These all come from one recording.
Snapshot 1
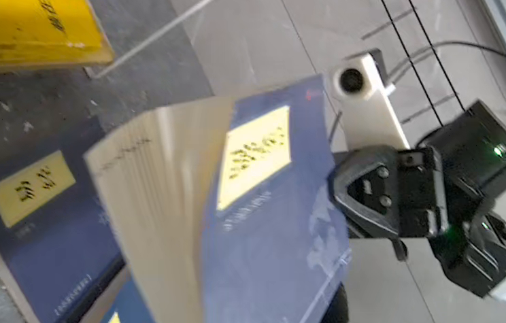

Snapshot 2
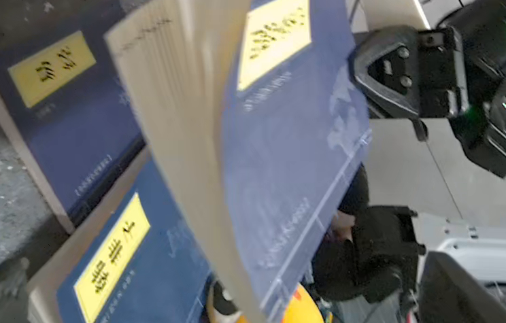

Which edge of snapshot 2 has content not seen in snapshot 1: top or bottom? Bottom
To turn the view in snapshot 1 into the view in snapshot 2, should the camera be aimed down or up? Down
